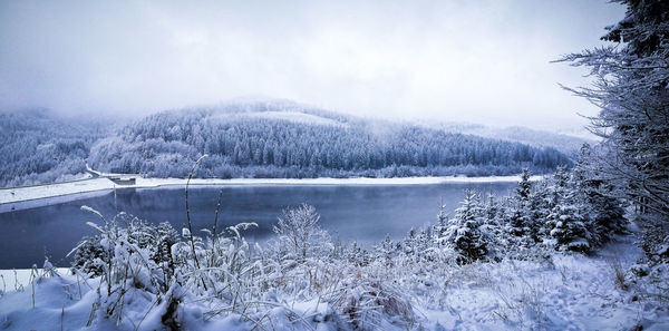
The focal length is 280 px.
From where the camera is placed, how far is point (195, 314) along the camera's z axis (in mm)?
1190

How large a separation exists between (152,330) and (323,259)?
190 centimetres

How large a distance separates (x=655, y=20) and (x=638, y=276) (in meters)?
2.97

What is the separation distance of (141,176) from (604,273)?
84.7 m

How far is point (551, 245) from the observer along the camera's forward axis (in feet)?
27.5

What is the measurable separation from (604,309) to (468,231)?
7.04 m

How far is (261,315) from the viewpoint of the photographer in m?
1.32

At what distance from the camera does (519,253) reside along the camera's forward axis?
637 centimetres

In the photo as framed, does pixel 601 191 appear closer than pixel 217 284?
No

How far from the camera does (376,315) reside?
183 cm

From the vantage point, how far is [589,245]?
8461mm

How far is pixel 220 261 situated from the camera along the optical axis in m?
2.06

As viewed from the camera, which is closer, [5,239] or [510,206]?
[510,206]

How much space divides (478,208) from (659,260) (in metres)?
5.39

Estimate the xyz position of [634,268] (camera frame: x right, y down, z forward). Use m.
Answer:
(4.04, 1.38, 3.82)

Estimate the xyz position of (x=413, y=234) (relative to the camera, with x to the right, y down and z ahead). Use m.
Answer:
(7.44, 6.54, 26.84)

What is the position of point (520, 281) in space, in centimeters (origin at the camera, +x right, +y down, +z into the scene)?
(249, 155, 380)

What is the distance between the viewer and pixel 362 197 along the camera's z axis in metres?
52.1

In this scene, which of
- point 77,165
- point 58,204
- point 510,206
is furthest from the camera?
point 77,165

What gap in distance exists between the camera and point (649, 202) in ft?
9.23

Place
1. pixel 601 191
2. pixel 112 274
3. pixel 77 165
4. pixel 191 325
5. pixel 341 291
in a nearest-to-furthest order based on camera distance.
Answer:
pixel 191 325 → pixel 112 274 → pixel 341 291 → pixel 601 191 → pixel 77 165

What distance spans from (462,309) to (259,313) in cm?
210

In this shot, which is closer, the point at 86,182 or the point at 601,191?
the point at 601,191
